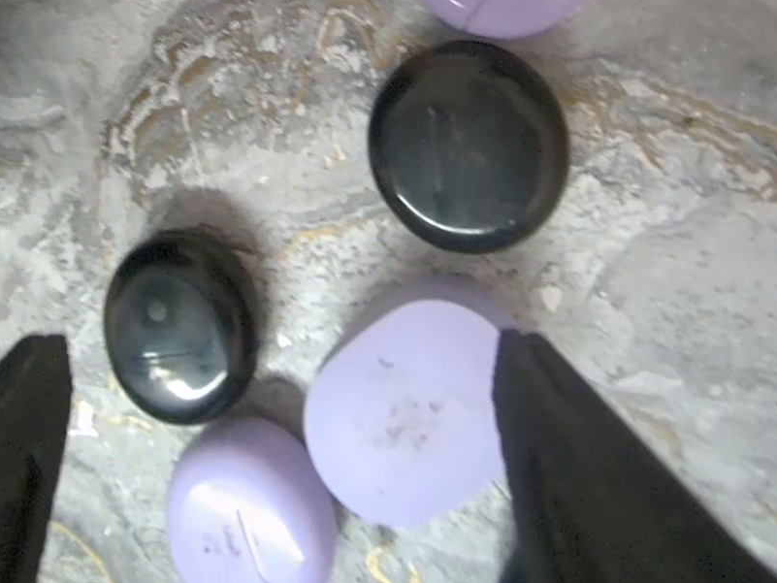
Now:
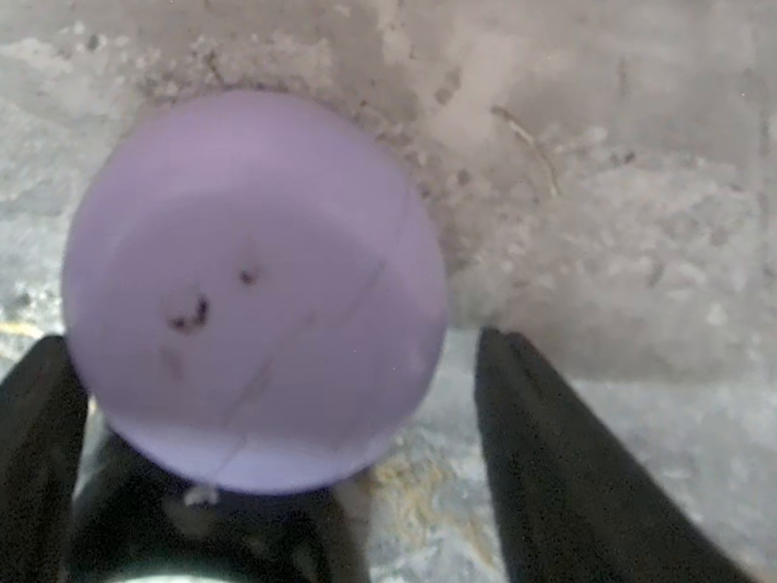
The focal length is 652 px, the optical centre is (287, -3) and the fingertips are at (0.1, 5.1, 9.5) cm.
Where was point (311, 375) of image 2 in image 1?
out of view
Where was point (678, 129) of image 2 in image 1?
out of view
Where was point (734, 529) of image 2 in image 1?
out of view
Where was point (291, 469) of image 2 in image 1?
[518, 12]
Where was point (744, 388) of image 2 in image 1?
out of view
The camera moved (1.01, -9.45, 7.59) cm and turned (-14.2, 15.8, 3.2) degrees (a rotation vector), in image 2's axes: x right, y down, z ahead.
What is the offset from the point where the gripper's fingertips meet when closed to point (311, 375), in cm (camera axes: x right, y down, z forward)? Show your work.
Match in image 1: out of view, so can't triangulate
Depth ≈ 7.5 cm
Right of the camera ≈ 0.3 cm
Down from the camera ≈ 4.1 cm
Offset = (right, down, depth) − fingertips = (0.3, 4.1, 7.5) − (0.1, 5.1, 9.5) = (0.2, -1.0, -2.0) cm
Would closing now pinch that exact spot? maybe
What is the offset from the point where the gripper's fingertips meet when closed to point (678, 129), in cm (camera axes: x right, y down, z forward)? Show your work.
Match in image 1: out of view, so can't triangulate
Depth ≈ 8.9 cm
Right of the camera = (x − centre x) × depth ÷ focal length = (678 − 287) × 8.9 ÷ 652 = 5.3 cm
Down from the camera = (y − centre y) × depth ÷ focal length = (129 − (-3)) × 8.9 ÷ 652 = 1.8 cm
Offset = (right, down, depth) − fingertips = (5.3, 1.8, 8.9) − (0.1, 5.1, 9.5) = (5.2, -3.3, -0.6) cm
Would closing now pinch that exact spot? no
